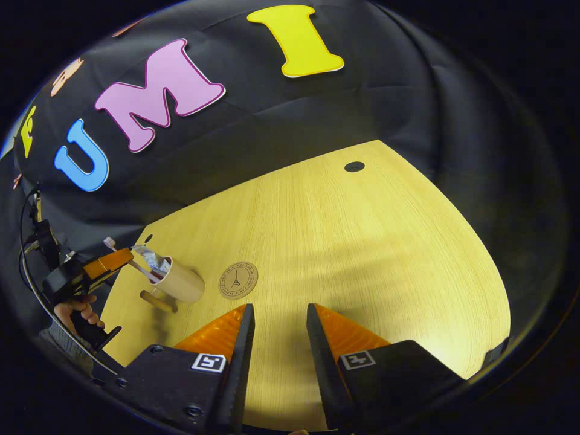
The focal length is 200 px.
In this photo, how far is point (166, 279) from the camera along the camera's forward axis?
299mm

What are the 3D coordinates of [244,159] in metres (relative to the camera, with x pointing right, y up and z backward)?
(-0.153, 0.227, -0.622)

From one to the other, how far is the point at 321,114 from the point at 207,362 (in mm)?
654

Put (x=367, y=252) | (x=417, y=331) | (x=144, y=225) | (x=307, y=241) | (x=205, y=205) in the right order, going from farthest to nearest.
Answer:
(x=144, y=225)
(x=205, y=205)
(x=307, y=241)
(x=367, y=252)
(x=417, y=331)

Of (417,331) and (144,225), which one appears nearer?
(417,331)

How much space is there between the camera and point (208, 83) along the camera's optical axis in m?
0.376

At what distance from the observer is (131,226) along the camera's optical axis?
785mm

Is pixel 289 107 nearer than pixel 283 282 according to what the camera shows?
No

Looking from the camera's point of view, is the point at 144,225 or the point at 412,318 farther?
the point at 144,225

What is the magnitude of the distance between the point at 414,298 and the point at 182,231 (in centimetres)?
70.9

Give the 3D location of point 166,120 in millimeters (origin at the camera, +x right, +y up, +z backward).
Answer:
(-364, 339, -427)

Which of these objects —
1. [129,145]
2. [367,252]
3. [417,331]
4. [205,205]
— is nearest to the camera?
[417,331]

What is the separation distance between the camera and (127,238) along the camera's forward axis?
0.797 metres

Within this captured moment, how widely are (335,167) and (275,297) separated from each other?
1.463 feet

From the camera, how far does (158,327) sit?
318mm

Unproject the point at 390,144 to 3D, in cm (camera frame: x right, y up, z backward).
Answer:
(37.7, 30.6, -60.4)

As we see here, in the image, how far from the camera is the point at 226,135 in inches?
20.93

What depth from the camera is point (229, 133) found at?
1.740ft

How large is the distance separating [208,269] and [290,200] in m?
0.289

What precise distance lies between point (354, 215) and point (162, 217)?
33.48 inches

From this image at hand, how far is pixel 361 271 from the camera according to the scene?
279mm

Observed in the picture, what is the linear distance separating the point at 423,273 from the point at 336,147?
1.810 feet

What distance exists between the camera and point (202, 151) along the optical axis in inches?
21.96
